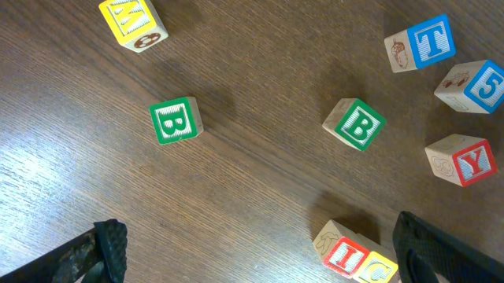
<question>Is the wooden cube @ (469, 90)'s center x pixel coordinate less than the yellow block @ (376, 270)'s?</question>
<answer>no</answer>
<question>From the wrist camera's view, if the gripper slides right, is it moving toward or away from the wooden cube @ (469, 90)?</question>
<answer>toward</answer>
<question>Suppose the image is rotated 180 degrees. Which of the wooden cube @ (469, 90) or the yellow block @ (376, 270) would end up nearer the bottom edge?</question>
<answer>the wooden cube</answer>
